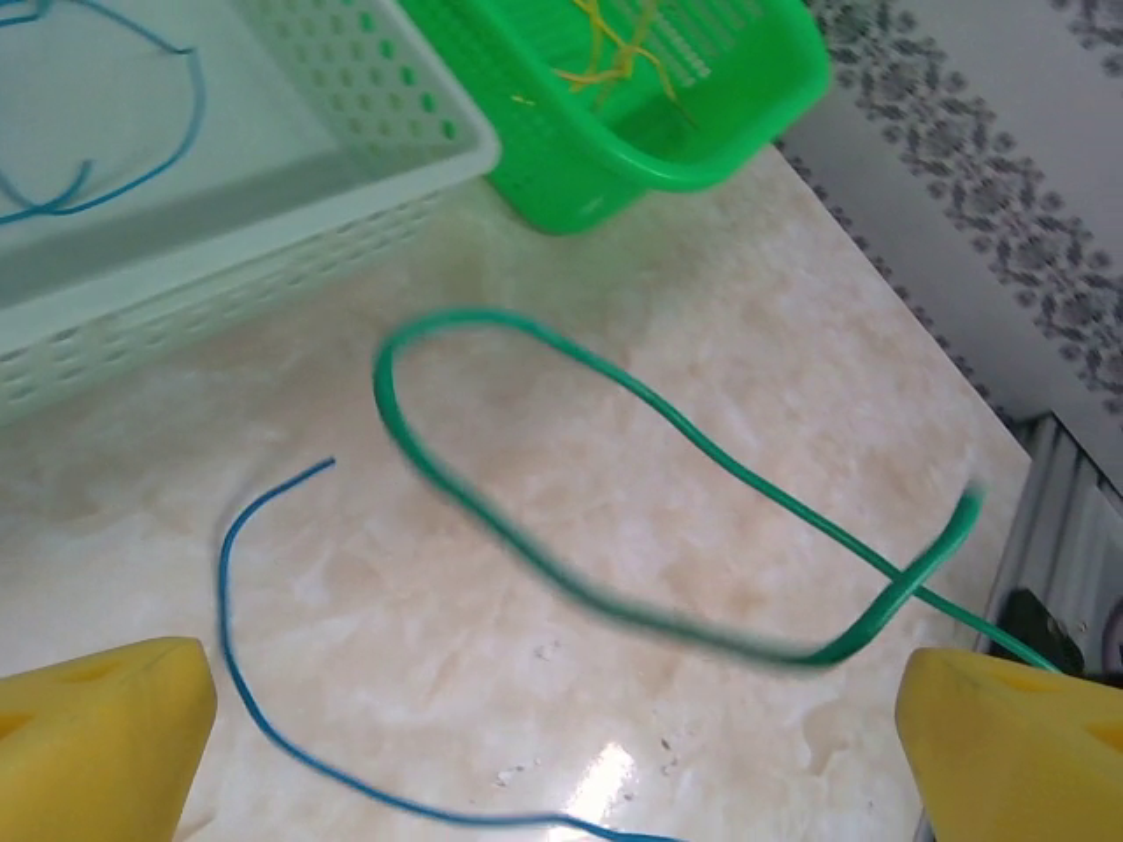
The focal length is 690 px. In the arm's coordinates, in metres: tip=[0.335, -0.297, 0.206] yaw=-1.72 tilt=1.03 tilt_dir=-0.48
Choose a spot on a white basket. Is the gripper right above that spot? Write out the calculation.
White basket: pixel (306, 176)
Spot straight below the gripper: (294, 746)
Error right in the picture ≈ -0.041 m
Error up in the picture ≈ 0.245 m
Picture right, in the arm's axes = (cos(yaw), sin(yaw)) = (cos(-1.72), sin(-1.72)) = (-0.149, -0.989)
Picture up, in the arm's axes = (-sin(yaw), cos(yaw)) = (0.989, -0.149)
Move = error right · picture right + error up · picture up = -0.041 · (-0.149, -0.989) + 0.245 · (0.989, -0.149) = (0.248, 0.004) m
Target = tip + move = (0.335, -0.297) + (0.248, 0.004) = (0.583, -0.293) m
Length of the move = √(0.248² + 0.004²) = 0.248 m
Lined up (within 0.02 m)? 0.248 ≥ 0.02, so no
